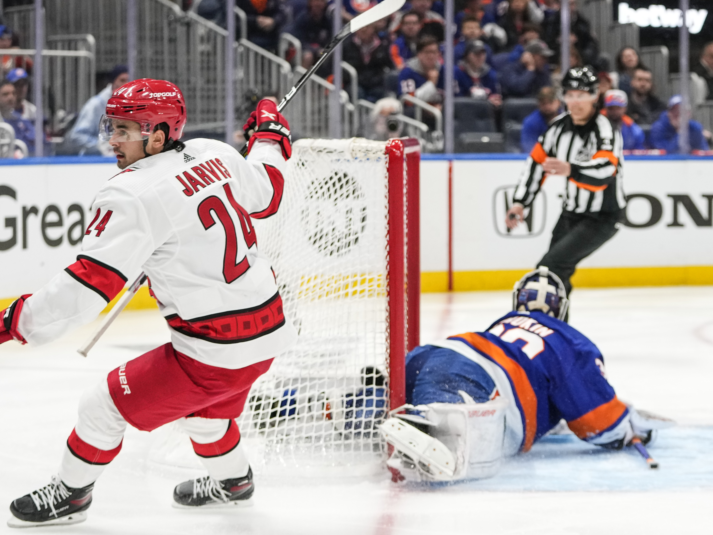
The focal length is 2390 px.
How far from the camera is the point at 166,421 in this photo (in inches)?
226

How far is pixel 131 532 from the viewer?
5886 mm

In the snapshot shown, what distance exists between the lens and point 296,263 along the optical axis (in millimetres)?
7686

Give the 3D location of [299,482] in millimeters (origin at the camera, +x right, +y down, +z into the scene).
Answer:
(-163, 612, 6781)

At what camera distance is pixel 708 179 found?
16.1 meters

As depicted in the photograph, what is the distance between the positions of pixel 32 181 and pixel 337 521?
7194mm

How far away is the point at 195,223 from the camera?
5329 millimetres

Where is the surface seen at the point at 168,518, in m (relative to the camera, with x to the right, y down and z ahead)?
(-0.48, 0.65, 6.13)

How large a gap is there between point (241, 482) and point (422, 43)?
975 cm

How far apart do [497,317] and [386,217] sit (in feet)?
20.5

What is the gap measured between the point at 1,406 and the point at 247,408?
174cm

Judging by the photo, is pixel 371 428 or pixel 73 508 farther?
pixel 371 428

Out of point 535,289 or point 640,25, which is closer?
point 535,289

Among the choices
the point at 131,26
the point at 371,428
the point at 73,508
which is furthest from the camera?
the point at 131,26

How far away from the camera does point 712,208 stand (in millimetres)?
16132

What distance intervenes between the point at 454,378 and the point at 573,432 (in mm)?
795

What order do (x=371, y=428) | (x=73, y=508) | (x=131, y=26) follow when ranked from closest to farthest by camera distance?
(x=73, y=508), (x=371, y=428), (x=131, y=26)

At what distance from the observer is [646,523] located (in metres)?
6.00

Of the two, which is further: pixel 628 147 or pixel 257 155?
pixel 628 147

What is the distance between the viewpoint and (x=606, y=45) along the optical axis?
16.8 meters

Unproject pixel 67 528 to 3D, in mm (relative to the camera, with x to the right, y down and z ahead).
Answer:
(-720, 650, 5928)

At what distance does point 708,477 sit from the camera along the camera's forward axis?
6.85 m

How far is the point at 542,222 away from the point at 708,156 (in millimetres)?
1254
